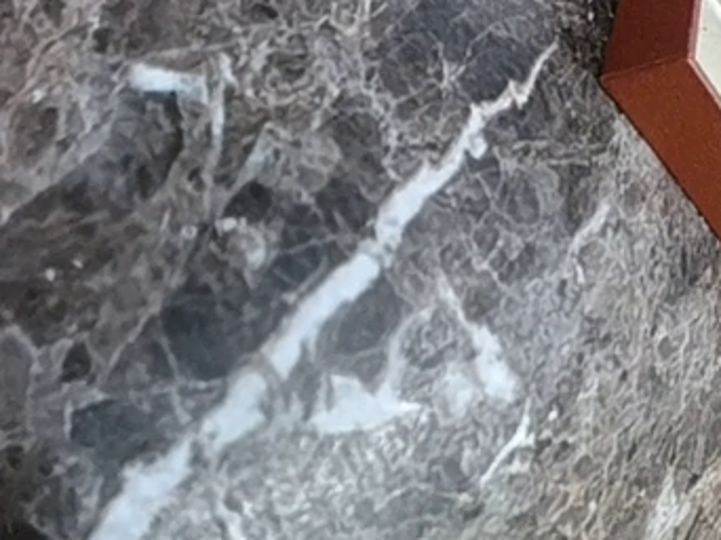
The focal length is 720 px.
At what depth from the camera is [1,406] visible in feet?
0.25

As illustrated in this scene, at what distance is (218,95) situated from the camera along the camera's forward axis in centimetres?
9.8

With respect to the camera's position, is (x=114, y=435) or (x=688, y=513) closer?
(x=114, y=435)

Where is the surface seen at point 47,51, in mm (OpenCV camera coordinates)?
(-39, -28, 83)

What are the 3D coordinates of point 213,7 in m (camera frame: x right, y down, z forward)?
(-0.020, -0.038, 0.098)

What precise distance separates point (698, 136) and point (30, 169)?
0.14 meters

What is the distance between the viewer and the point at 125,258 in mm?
88

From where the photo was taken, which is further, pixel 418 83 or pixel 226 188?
pixel 418 83

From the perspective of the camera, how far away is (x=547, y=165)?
139 mm

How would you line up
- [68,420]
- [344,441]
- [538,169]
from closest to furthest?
1. [68,420]
2. [344,441]
3. [538,169]

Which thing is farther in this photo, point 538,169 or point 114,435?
point 538,169

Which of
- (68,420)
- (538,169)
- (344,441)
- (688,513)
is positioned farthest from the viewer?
(688,513)

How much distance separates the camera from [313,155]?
106mm

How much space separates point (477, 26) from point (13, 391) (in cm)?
10.2

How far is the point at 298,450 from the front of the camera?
3.98 inches

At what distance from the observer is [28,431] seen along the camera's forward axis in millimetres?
79

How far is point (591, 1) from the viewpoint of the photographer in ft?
0.51

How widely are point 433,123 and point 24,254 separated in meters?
0.07

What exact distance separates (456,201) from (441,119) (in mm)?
14

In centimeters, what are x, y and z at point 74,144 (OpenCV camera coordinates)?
(-3.5, -1.6, 8.5)

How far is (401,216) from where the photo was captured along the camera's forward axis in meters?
0.12

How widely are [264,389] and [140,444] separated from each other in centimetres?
1.9

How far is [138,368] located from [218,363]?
1.1 cm
